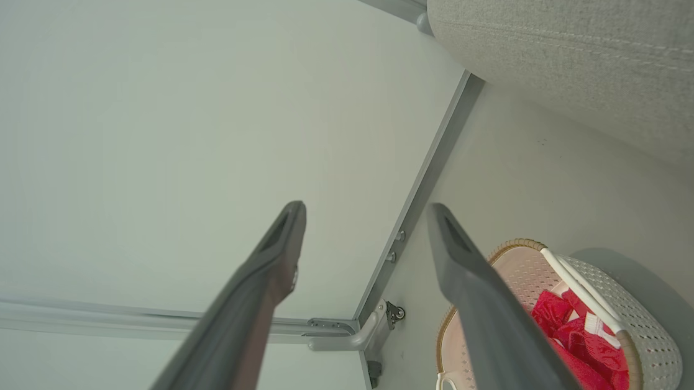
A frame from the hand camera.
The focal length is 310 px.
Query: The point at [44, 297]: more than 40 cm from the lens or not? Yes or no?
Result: Yes.
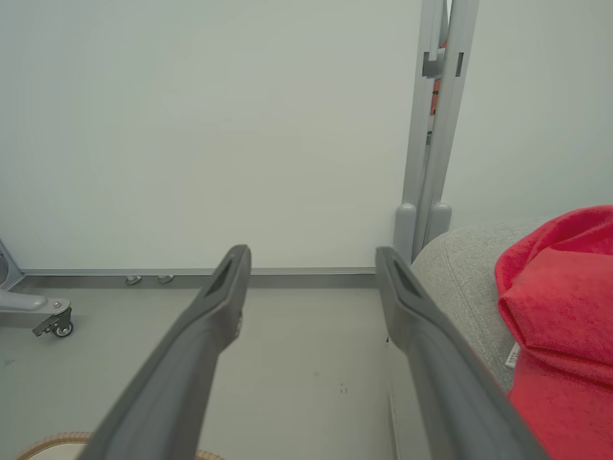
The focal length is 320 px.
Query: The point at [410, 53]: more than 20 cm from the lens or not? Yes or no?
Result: Yes.
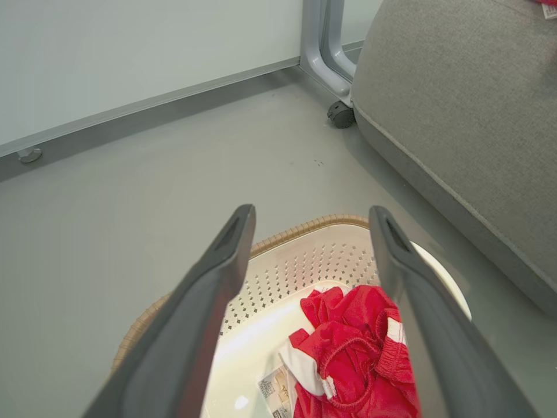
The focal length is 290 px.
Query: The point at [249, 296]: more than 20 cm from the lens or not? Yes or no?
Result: Yes.
